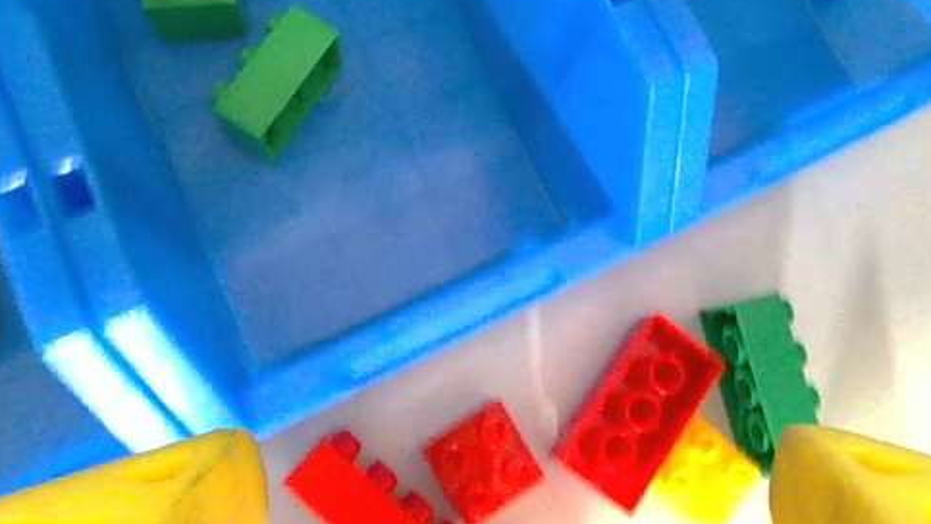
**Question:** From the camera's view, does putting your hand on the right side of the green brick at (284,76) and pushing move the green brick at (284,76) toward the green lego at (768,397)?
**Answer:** No

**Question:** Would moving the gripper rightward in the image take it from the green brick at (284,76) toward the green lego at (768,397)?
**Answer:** Yes

